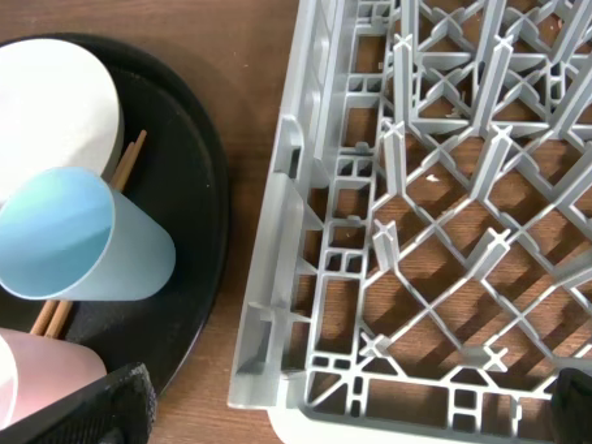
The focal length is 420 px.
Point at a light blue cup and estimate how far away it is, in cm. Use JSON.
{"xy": [81, 249], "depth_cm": 28.1}
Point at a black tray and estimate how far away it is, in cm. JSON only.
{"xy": [143, 331], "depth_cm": 29.8}
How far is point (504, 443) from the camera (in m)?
0.23
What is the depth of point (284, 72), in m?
0.35
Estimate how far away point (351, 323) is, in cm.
28.1
